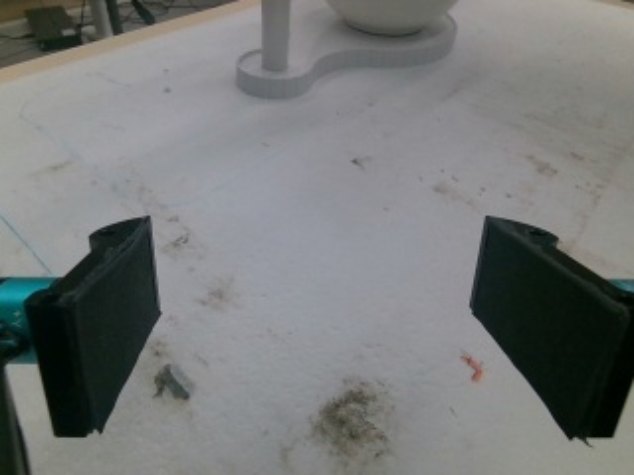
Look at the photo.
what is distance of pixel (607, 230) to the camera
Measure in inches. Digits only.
9.6

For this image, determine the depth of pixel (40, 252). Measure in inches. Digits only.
7.5

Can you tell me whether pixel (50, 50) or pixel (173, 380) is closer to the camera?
pixel (173, 380)

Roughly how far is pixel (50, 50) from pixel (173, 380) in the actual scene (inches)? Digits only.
83.3

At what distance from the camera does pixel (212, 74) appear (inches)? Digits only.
13.3

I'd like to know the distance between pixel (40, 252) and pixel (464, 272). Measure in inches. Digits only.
7.9

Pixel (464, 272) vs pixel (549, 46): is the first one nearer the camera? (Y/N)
Y

